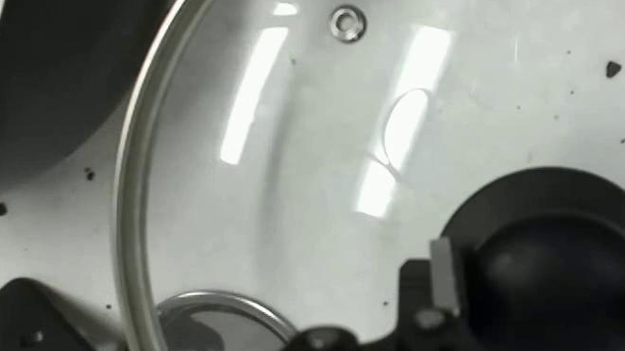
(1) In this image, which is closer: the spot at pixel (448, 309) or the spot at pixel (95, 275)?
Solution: The spot at pixel (448, 309)
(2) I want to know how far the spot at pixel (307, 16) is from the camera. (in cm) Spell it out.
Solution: Twenty-eight centimetres
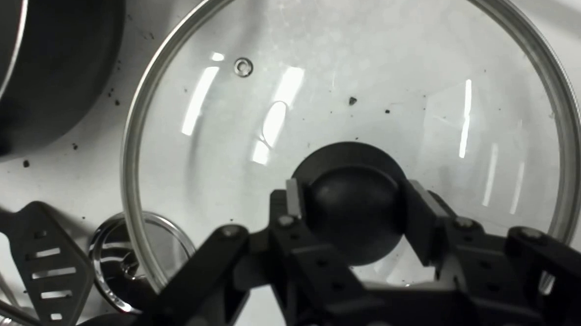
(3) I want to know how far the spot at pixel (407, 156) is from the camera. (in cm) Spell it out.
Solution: Twenty-six centimetres
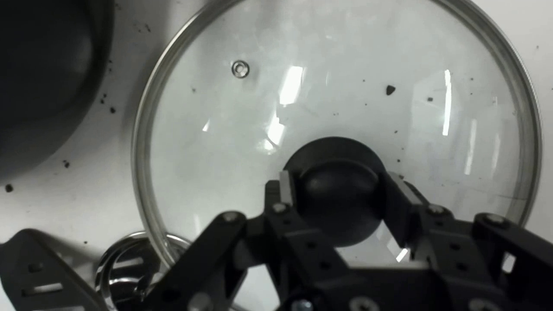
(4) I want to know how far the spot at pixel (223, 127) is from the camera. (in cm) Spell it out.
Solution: Twenty-one centimetres
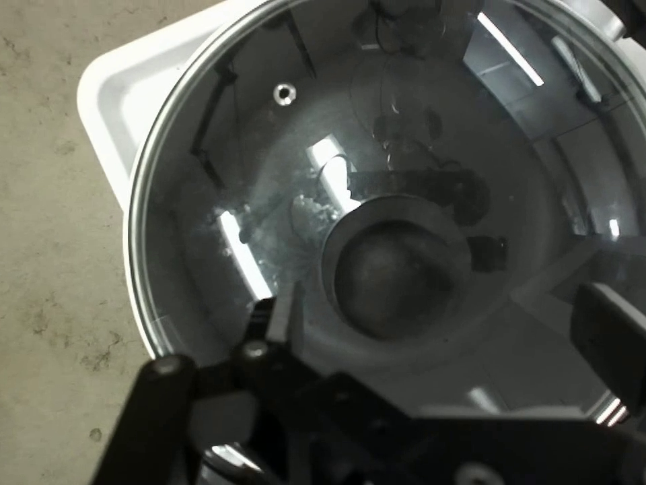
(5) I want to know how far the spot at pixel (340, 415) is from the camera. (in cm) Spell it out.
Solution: Nine centimetres
